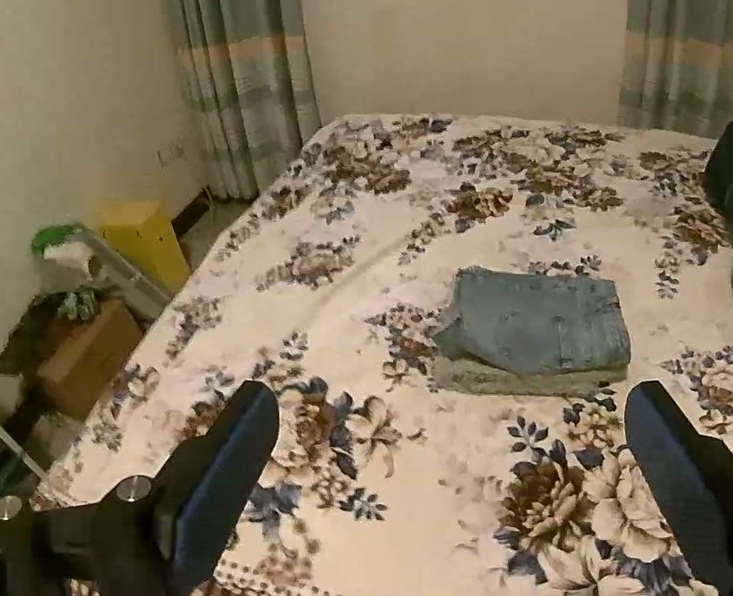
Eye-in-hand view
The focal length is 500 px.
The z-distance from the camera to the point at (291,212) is 136.9 centimeters.
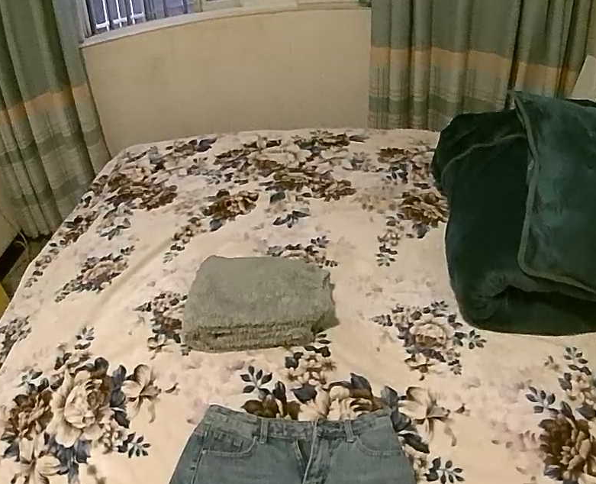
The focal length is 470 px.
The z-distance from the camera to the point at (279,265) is 112.1 centimeters.
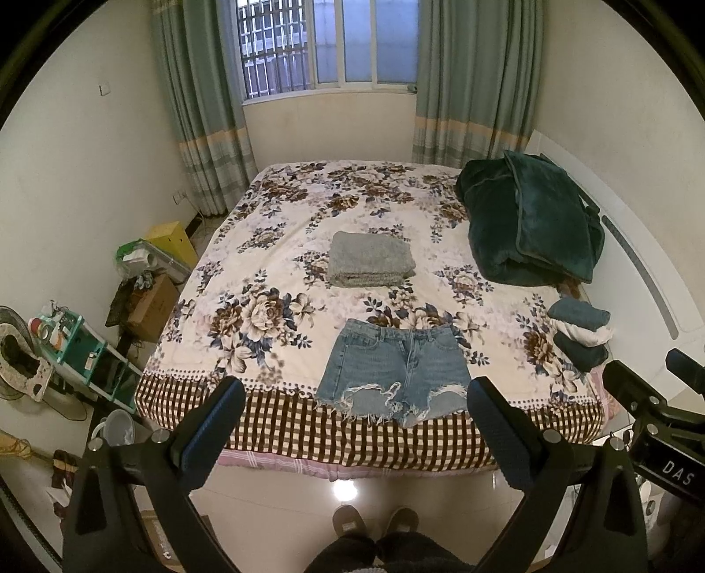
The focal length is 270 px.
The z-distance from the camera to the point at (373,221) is 126.4 centimeters.
